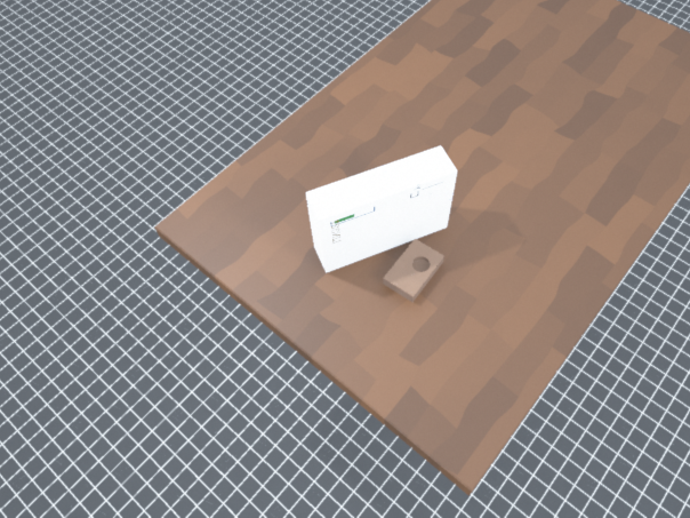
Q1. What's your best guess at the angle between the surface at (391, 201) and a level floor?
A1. 90°.

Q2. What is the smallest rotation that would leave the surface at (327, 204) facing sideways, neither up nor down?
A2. 90°.

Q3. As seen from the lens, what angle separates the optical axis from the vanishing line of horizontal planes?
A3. 60°.

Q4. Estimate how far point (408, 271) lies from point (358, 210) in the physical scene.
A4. 13 centimetres.

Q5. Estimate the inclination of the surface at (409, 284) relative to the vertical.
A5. 90°.

